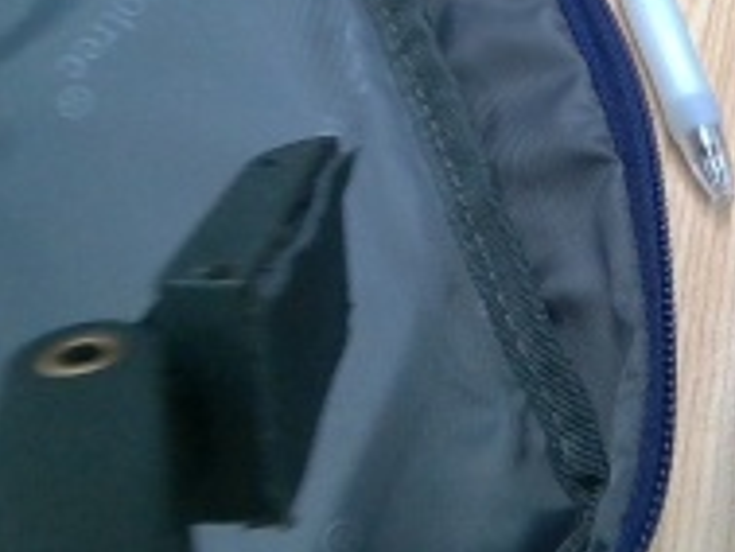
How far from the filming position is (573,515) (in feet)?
0.442

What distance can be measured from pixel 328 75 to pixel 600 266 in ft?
0.221

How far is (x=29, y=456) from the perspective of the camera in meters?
0.068

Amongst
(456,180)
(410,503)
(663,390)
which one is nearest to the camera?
(663,390)

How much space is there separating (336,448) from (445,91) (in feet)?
0.232

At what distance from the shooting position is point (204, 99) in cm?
17.0

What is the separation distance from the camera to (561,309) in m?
0.146

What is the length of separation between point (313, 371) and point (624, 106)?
8.1 cm

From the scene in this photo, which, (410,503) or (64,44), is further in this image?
(64,44)

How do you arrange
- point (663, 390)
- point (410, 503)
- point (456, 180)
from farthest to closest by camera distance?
point (456, 180)
point (410, 503)
point (663, 390)

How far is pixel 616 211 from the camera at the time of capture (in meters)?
0.140

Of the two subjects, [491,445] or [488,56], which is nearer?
[491,445]

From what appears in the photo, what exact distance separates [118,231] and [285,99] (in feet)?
0.130

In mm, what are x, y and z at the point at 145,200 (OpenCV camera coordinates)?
(-40, -14, 163)

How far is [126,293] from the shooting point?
0.156m

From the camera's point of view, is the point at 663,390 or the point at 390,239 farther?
the point at 390,239

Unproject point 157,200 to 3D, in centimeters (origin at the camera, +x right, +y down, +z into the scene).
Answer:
(-3.8, -1.4, 16.3)

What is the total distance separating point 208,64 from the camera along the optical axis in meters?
0.172

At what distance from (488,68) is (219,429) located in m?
0.104

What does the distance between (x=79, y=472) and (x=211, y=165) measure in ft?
0.344

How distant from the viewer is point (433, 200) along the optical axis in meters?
0.159

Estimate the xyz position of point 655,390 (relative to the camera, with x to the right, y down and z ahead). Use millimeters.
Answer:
(41, 17, 117)

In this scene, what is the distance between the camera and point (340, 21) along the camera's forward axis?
0.173m
